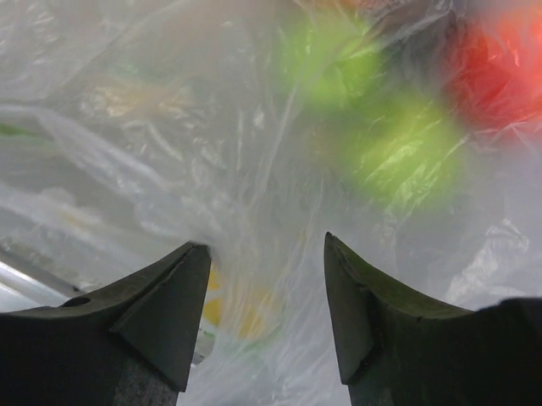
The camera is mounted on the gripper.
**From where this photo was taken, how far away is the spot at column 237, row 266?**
28.6 cm

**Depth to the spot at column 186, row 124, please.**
24.7 cm

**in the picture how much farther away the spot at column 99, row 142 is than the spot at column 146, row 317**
16.4 cm

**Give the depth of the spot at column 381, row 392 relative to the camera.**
7.2 cm

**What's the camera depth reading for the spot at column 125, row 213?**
26.1 cm

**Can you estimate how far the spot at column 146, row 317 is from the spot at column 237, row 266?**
20.9 cm

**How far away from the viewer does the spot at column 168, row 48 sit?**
23.1 cm

